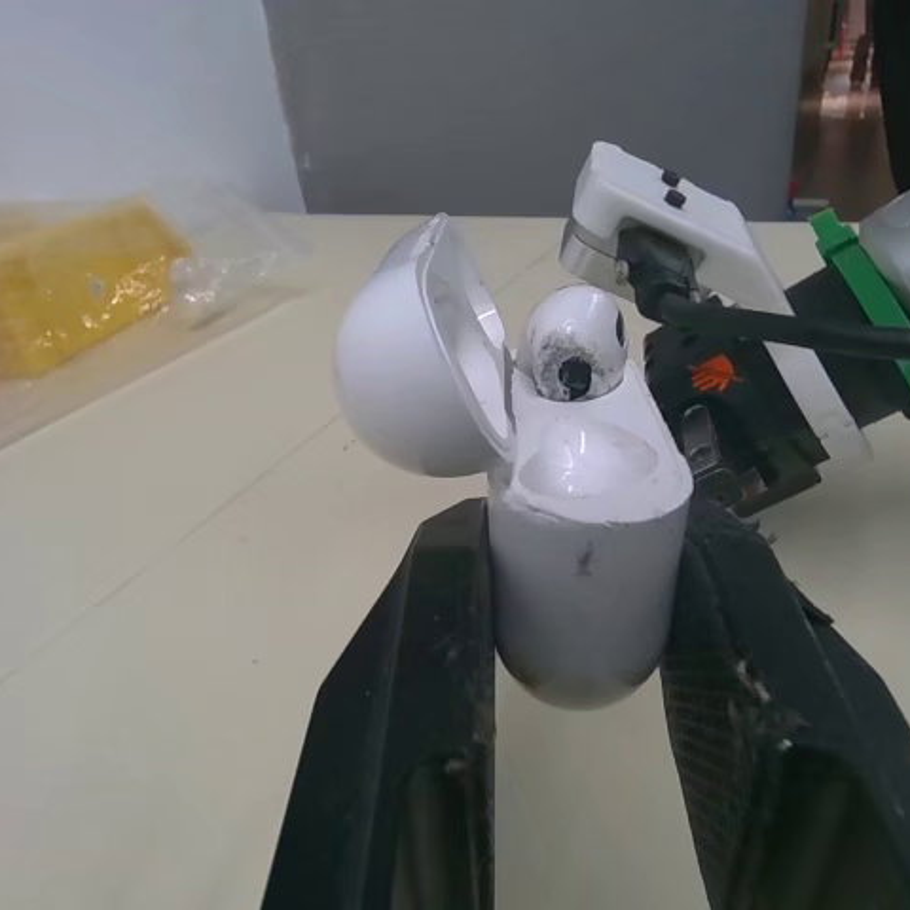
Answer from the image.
If the image were flipped so that left becomes right, which side of the lid at [423, 370] would the earbud at [575, 342] be on, left or right?
(A) left
(B) right
A
If this photo were mirrored left-to-right, would the earbud at [575, 342] appear on the left or right of the lid at [423, 370]?
(A) left
(B) right
A
